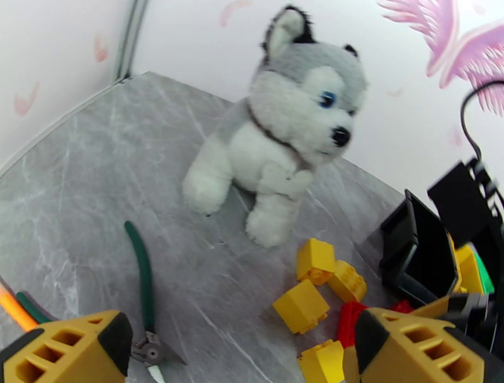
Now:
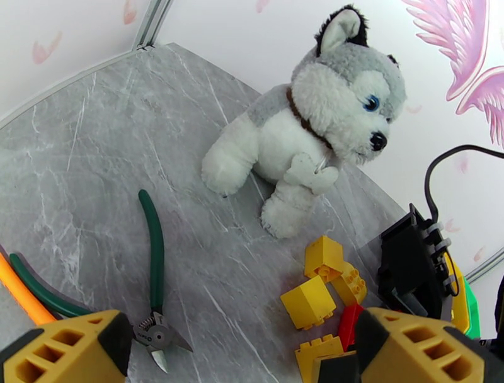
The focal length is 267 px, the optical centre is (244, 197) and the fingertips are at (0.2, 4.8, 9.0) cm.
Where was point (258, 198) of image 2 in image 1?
[243, 211]
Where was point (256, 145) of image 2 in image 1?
[228, 162]
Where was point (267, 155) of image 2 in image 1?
[240, 170]
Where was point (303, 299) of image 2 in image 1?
[293, 305]
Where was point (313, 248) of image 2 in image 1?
[303, 252]
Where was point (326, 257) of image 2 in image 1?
[315, 260]
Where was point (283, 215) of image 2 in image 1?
[266, 224]
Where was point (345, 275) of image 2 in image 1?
[339, 274]
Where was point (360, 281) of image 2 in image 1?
[358, 278]
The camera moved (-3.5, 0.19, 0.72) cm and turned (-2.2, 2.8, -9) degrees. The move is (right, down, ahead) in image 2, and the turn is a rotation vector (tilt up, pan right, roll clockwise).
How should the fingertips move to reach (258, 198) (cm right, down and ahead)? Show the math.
In image 1: (243, 211)
Lens distortion: small
With the camera's turn undone = (243, 211) rotated by (2.2, -2.8, 9) degrees = (229, 199)
Parallax in x = 229 − 258 = -29 px
Pixels from centre = 229 − 244 = -15 px
Depth = (focal length × move right − pixels from centre × move ahead) ÷ parallax = (267 × (-3.5) − (-15) × 0.72) ÷ (-29) = (-934.5 − (-10.8)) ÷ (-29) = -923.7 ÷ (-29) = 31.9 cm
Right of the camera = (x − centre x) × depth ÷ focal length = (258 − 244) × 31.9 ÷ 267 = 1.7 cm
Down from the camera = (y − centre y) × depth ÷ focal length = (198 − 197) × 31.9 ÷ 267 = 0.1 cm
Offset = (right, down, depth) − fingertips = (1.7, 0.1, 31.9) − (0.2, 4.8, 9.0) = (1.5, -4.7, 22.9) cm
If I closed now, would that point be between the fingertips? no
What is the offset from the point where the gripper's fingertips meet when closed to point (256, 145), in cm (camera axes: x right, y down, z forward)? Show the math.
In image 1: (228, 162)
Lens distortion: small
With the camera's turn undone = (228, 162) rotated by (2.2, -2.8, 9) degrees = (221, 148)
Parallax in x = 221 − 256 = -35 px
Pixels from centre = 221 − 244 = -23 px
Depth = (focal length × move right − pixels from centre × move ahead) ÷ parallax = (267 × (-3.5) − (-23) × 0.72) ÷ (-35) = (-934.5 − (-16.56)) ÷ (-35) = -917.94 ÷ (-35) = 26.2 cm
Right of the camera = (x − centre x) × depth ÷ focal length = (256 − 244) × 26.2 ÷ 267 = 1.2 cm
Down from the camera = (y − centre y) × depth ÷ focal length = (145 − 197) × 26.2 ÷ 267 = -5.1 cm
Offset = (right, down, depth) − fingertips = (1.2, -5.1, 26.2) − (0.2, 4.8, 9.0) = (1.0, -9.9, 17.2) cm
If I closed now, would that point be between the fingertips? no
